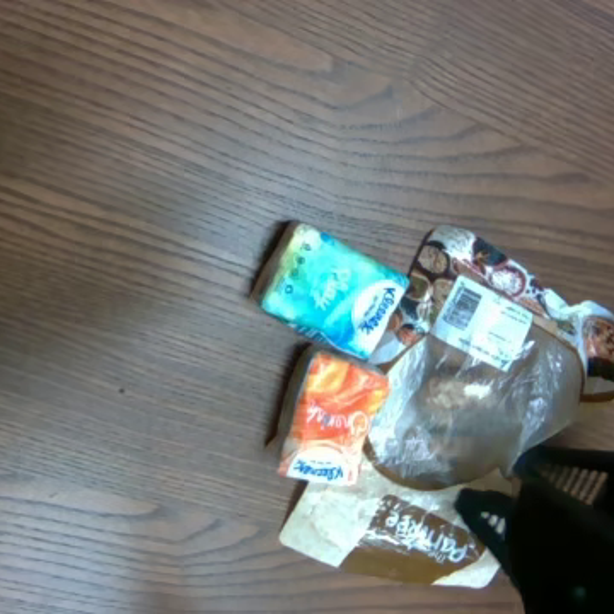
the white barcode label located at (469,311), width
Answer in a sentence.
Edge to edge, the white barcode label located at (469,311) spans 4.3 centimeters.
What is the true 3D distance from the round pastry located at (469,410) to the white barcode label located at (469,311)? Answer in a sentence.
The distance of the round pastry located at (469,410) from the white barcode label located at (469,311) is about 6.4 centimeters.
